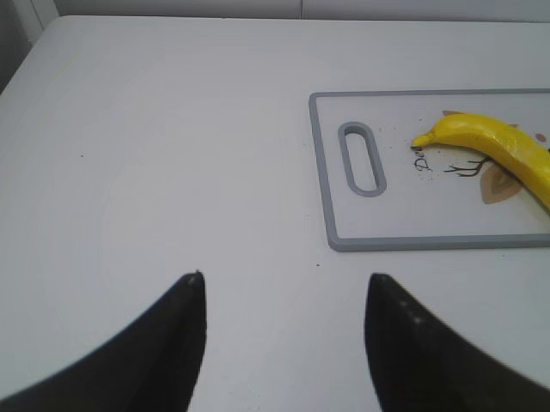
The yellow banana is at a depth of 43cm.
